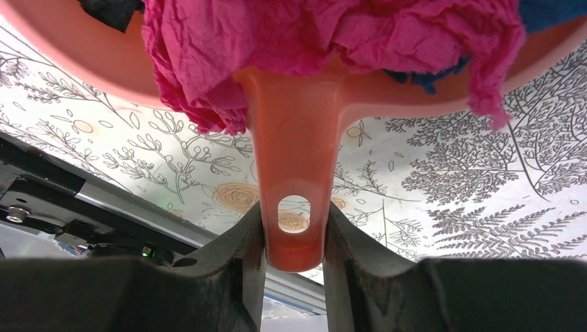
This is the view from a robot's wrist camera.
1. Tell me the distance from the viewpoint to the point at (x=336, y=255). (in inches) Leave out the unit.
3.2
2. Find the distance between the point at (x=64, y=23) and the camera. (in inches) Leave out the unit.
2.9
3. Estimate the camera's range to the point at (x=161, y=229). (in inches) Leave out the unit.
9.8
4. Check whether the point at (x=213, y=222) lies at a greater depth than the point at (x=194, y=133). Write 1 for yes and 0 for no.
1
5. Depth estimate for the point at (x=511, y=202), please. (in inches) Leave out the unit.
6.9
